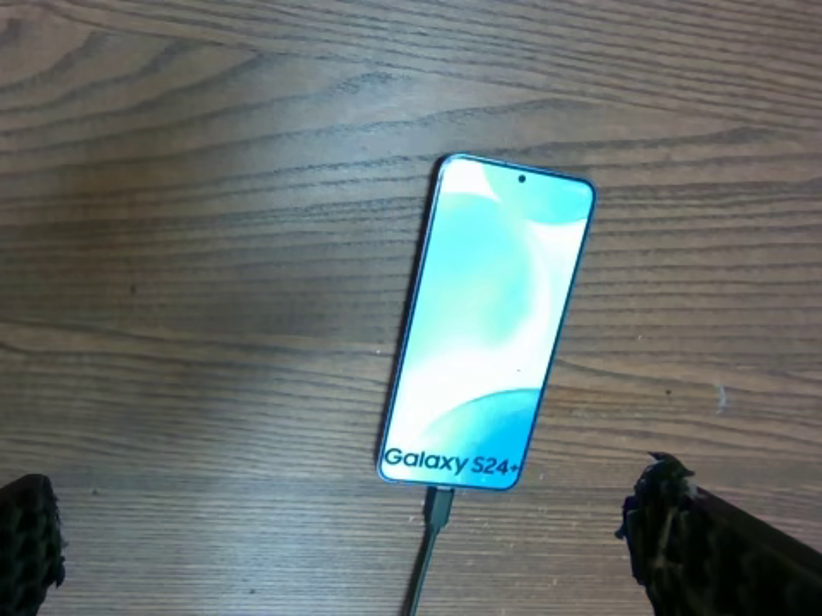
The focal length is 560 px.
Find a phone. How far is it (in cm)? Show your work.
Location: (509, 211)
Edges: (453, 486), (520, 166)
Apparent span = sqrt((520 - 453)^2 + (486 - 166)^2) = 327 px
Physical span: about 15.6 cm
Depth = focal length * physical span / apparent span = 560 * 15.6 / 327 = 26.7 cm
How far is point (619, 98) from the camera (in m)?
0.25
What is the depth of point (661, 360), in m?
0.29
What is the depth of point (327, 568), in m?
0.29
